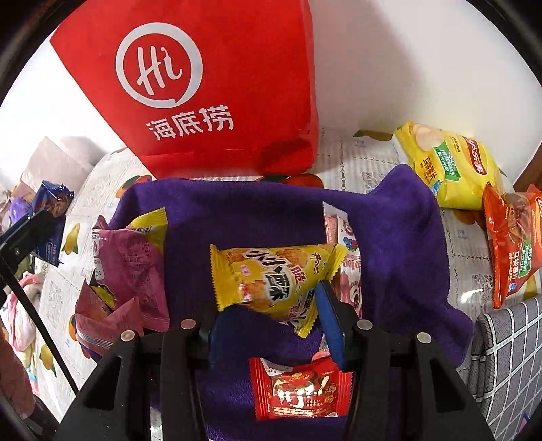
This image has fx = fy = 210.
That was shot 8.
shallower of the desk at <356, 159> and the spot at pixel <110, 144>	desk at <356, 159>
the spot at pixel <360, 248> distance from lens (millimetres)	161
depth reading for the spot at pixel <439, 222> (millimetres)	132
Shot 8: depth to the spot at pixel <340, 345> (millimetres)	70
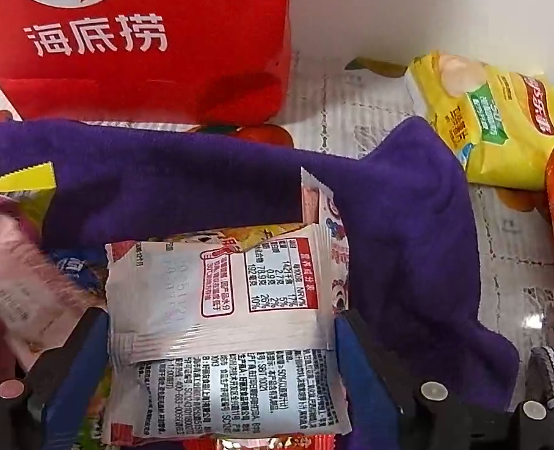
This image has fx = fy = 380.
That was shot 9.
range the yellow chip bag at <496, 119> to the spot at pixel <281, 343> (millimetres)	219
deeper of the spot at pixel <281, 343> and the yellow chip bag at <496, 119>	yellow chip bag at <496, 119>
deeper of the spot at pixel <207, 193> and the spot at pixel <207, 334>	spot at pixel <207, 193>
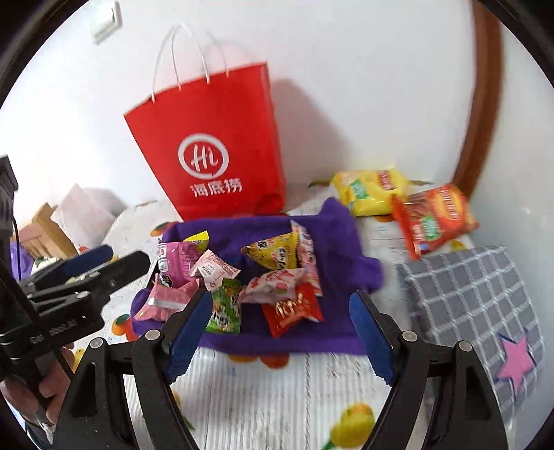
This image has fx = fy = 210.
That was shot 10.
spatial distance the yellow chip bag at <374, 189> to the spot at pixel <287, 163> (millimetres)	196
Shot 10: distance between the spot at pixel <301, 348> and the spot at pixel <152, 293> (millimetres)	208
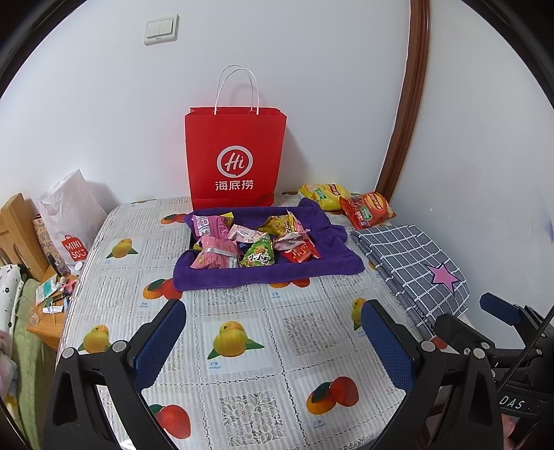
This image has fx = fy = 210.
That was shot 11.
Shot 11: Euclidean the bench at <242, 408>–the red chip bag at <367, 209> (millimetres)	580
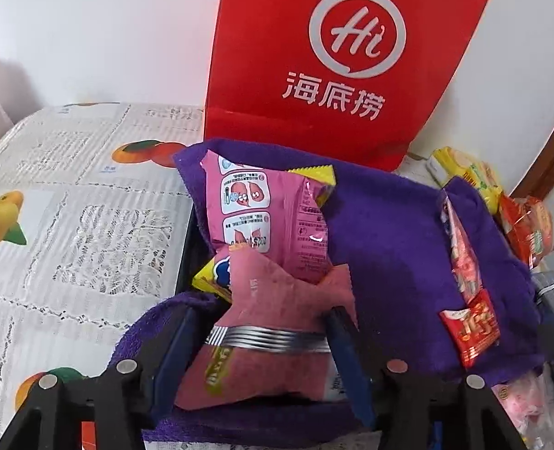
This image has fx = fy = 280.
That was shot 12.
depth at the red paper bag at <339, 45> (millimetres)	193
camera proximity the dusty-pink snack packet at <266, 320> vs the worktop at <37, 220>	dusty-pink snack packet
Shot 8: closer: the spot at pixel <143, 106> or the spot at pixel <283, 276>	spot at pixel <283, 276>
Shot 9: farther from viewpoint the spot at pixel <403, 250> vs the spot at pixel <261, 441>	spot at pixel <403, 250>
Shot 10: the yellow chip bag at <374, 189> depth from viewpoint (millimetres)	371
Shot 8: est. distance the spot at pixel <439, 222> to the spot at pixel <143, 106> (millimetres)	278
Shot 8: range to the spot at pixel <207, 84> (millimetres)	121
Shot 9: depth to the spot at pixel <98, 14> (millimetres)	165
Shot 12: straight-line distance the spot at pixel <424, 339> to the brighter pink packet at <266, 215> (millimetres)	151
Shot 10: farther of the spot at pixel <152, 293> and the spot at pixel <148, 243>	spot at pixel <148, 243>
